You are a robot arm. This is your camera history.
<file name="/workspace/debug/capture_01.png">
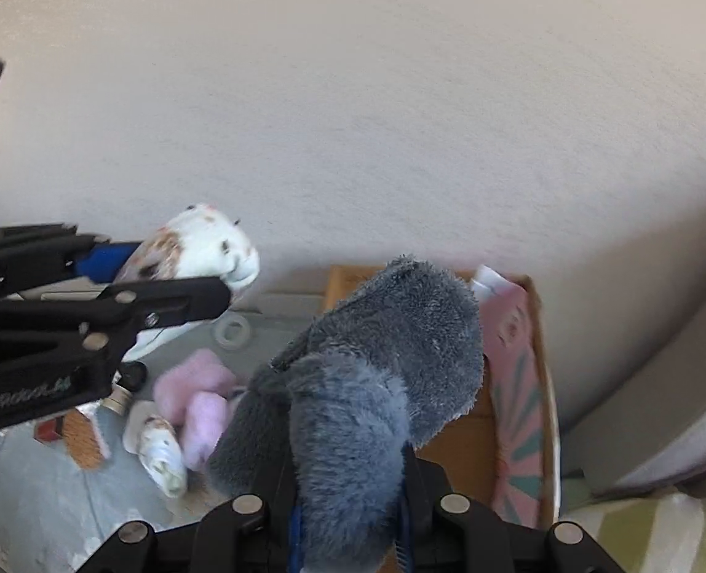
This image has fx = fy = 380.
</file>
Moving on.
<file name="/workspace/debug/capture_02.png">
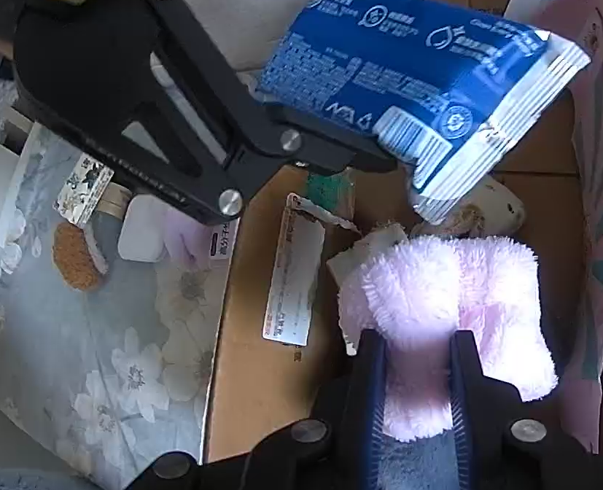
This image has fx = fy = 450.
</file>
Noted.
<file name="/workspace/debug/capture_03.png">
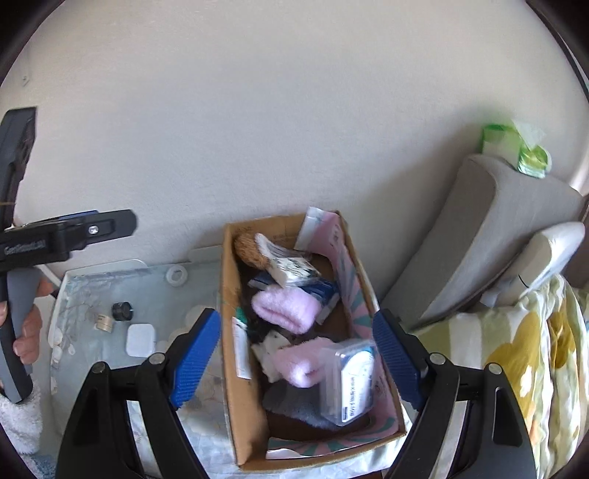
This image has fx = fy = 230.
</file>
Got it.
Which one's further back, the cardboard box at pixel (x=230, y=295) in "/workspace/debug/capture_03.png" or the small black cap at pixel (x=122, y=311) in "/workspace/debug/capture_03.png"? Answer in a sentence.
The small black cap sits farther back.
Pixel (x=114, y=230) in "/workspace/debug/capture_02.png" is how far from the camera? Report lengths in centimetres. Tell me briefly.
About 40.9 cm from the camera.
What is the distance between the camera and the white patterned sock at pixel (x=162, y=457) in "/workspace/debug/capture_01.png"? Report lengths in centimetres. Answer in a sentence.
I'd say 30.0 cm.
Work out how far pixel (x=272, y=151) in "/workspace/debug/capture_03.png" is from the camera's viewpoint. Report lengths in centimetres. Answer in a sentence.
It's 26.6 cm away.
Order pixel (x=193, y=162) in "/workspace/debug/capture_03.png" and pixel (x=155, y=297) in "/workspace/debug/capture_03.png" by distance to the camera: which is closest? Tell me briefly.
Pixel (x=193, y=162) in "/workspace/debug/capture_03.png", it seems.
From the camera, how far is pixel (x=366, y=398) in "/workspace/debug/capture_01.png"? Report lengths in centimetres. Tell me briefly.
9.0 cm or so.
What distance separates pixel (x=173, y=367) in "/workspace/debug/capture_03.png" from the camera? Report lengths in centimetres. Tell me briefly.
About 6.5 cm.
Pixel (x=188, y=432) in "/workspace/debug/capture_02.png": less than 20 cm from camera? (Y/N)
N
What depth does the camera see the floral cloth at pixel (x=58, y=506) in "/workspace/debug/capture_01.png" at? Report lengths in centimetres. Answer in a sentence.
Its depth is about 27.1 cm.
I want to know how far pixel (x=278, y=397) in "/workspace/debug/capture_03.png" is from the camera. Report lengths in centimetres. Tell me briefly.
Approximately 21.5 cm.
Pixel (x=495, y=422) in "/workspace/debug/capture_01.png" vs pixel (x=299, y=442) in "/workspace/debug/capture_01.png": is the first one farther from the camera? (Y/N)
Y
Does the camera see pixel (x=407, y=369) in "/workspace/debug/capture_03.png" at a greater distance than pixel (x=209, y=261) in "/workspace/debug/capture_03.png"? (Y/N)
N
